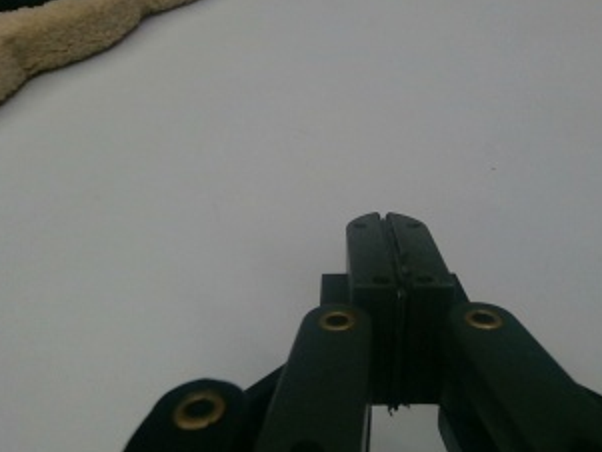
- What distance separates the point at <17, 397> from the point at <527, 85>? (Unit: cm) No need to be exact. Answer in a sentence.
- A straight line from the point at <17, 397> to the point at <527, 85> would be 27 centimetres long.
- distance from camera to the point at <527, 85>? (Unit: cm) No need to be exact. Answer in a sentence.
- The point at <527, 85> lies at roughly 23 centimetres from the camera.
- Identify whichever of the point at <427, 355> and the point at <153, 25> lies farther from the camera. Answer in a sentence.
- Out of the point at <427, 355> and the point at <153, 25>, the one further from the camera is the point at <153, 25>.
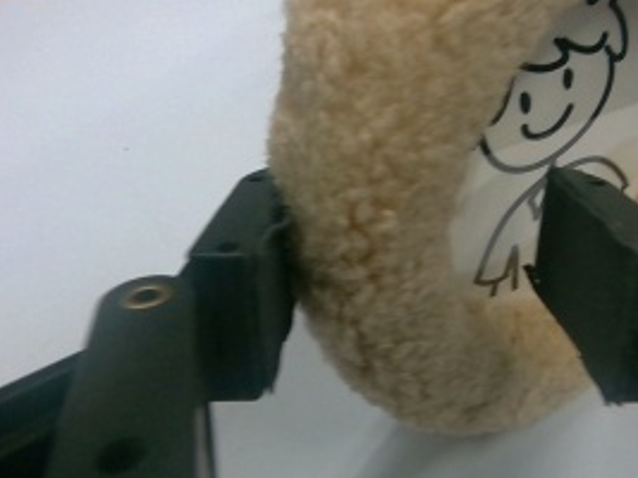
- What distance separates the point at <390, 383> from the point at <199, 287>? (Unit: cm) No need to be exact. Answer in a sentence.
- A straight line from the point at <390, 383> to the point at <199, 287> would be 4 centimetres long.
- distance from camera to the point at <390, 383>? (Unit: cm) No need to be exact. Answer in a sentence.
- The point at <390, 383> lies at roughly 9 centimetres from the camera.
- Identify whichever of the point at <457, 424> and the point at <199, 287> lies farther from the camera. Answer in a sentence.
- Out of the point at <457, 424> and the point at <199, 287>, the one further from the camera is the point at <457, 424>.
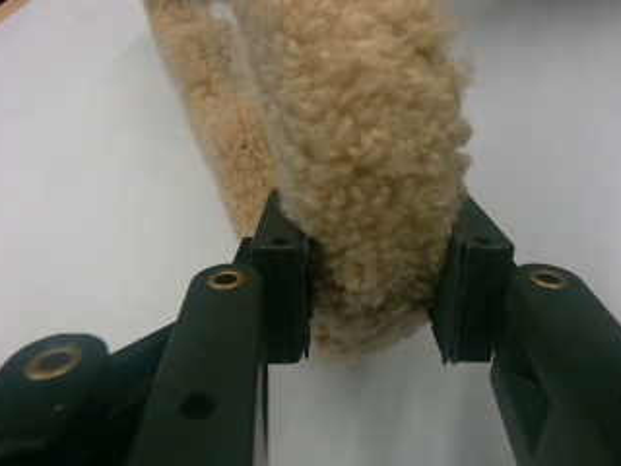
- What distance separates the point at <323, 218> from the point at <616, 99>? (Unit: cm) No need to be exact. Answer in a sentence.
- A straight line from the point at <323, 218> to the point at <616, 99> would be 18 centimetres long.
- distance from camera to the point at <340, 199>? (Unit: cm) No need to be exact. Answer in a sentence.
- The point at <340, 199> lies at roughly 8 centimetres from the camera.
- Identify whichever of the point at <616, 99> and the point at <152, 107> lies farther from the camera. Answer in a sentence.
- Out of the point at <616, 99> and the point at <152, 107>, the one further from the camera is the point at <152, 107>.
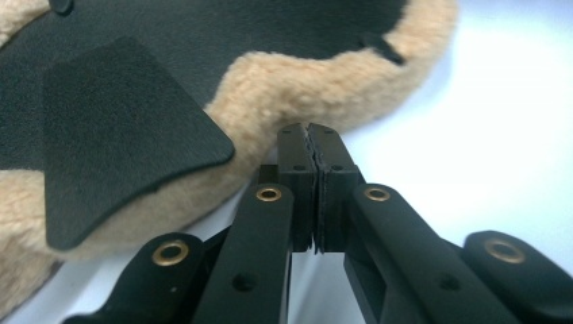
- What distance separates the point at <329, 304> from the point at <331, 220>? (Unit: cm) No need to be exact. Answer in a sentence.
- A straight line from the point at <329, 304> to the point at <331, 220> would be 3 centimetres long.
- distance from camera to the point at <331, 220>? (Unit: cm) No need to be exact. Answer in a sentence.
- The point at <331, 220> lies at roughly 8 centimetres from the camera.
- Identify whichever of the point at <325, 261> and the point at <510, 159> lies farther from the camera. Answer in a sentence.
- Out of the point at <325, 261> and the point at <510, 159>, the one further from the camera is the point at <510, 159>.
